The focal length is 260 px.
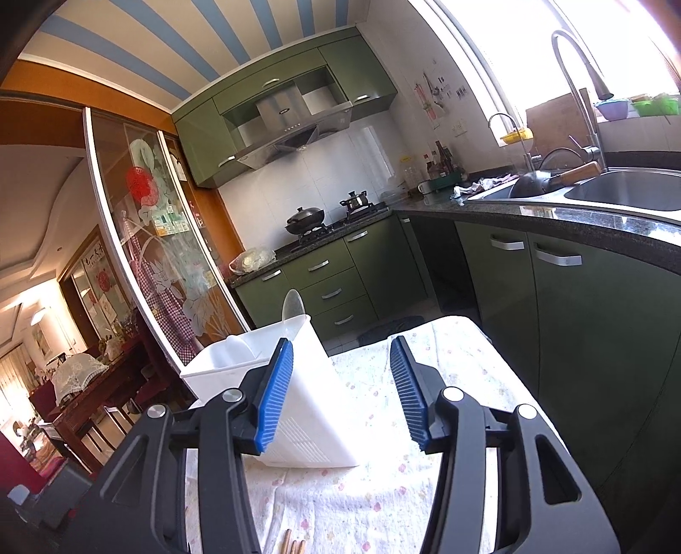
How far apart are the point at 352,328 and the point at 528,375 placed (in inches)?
56.07

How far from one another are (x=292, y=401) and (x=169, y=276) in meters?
1.375

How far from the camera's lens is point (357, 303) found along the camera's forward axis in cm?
190.7

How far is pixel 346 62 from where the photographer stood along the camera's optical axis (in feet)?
5.058

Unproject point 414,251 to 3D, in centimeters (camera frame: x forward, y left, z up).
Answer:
(169.7, -51.1, 20.0)

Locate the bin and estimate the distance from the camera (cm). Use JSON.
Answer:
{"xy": [297, 409], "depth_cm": 19.1}

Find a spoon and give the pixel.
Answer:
(293, 305)

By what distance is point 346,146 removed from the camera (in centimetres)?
210.7

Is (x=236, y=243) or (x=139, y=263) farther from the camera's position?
(x=236, y=243)

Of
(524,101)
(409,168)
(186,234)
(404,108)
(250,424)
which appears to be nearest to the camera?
(250,424)

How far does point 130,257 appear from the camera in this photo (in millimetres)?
962

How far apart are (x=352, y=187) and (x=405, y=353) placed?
2.275m

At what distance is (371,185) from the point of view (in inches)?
86.71

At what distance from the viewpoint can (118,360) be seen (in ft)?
4.778

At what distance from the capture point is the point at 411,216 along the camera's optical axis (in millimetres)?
1355

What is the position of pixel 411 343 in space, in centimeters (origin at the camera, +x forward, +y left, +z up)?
(39.4, -11.5, -9.7)

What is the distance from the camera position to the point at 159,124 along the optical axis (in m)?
1.419

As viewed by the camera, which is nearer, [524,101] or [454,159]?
[524,101]

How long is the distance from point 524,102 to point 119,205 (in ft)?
6.895
